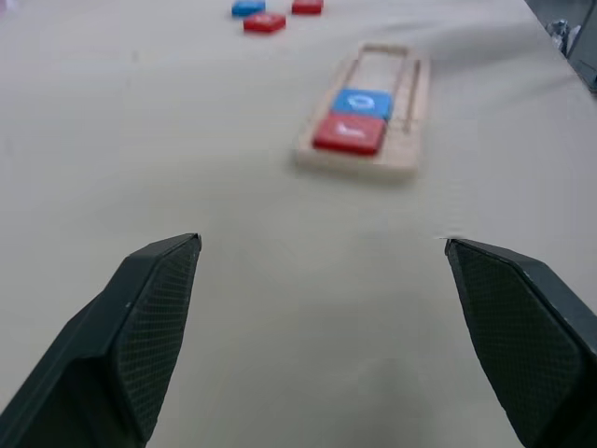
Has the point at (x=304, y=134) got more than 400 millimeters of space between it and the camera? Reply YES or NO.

NO

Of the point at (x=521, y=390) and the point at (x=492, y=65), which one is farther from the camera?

point at (x=492, y=65)

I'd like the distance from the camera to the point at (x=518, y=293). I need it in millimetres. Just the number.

70

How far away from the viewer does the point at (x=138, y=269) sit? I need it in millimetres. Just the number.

71

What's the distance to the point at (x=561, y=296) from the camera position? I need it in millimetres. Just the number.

65

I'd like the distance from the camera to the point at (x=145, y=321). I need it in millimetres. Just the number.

67

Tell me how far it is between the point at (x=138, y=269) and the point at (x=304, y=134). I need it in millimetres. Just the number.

141

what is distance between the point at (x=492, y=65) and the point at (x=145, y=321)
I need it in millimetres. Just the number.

298

